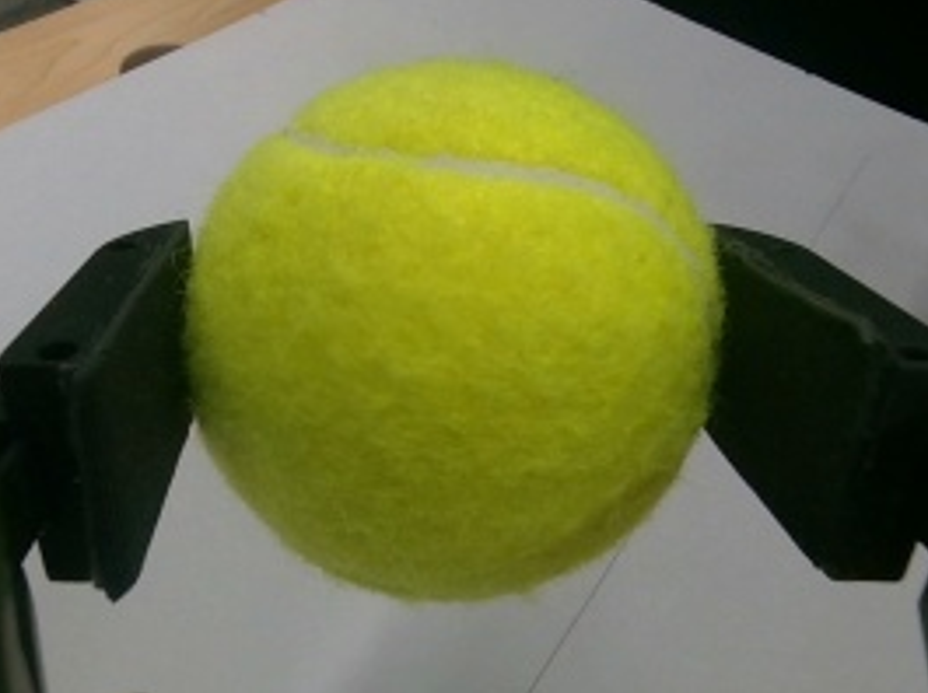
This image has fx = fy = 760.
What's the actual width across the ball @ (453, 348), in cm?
6.7 cm
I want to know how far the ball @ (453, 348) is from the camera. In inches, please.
3.2 in
